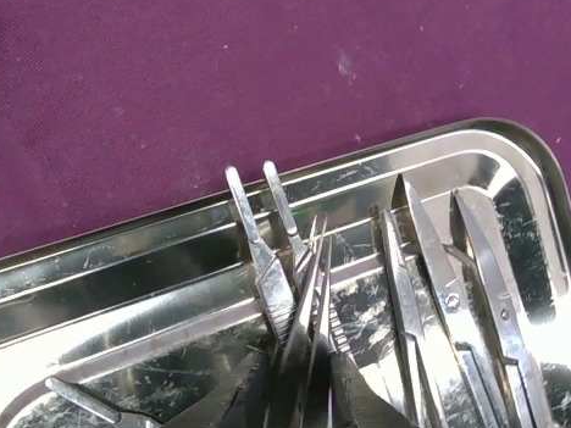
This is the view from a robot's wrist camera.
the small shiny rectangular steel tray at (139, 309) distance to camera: 14.3 centimeters
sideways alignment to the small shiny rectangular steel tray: left by 4.8 centimeters
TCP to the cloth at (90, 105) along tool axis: 5.0 centimeters
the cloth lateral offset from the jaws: left by 6.0 centimeters
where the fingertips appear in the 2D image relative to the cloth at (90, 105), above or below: below
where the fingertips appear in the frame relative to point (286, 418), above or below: above
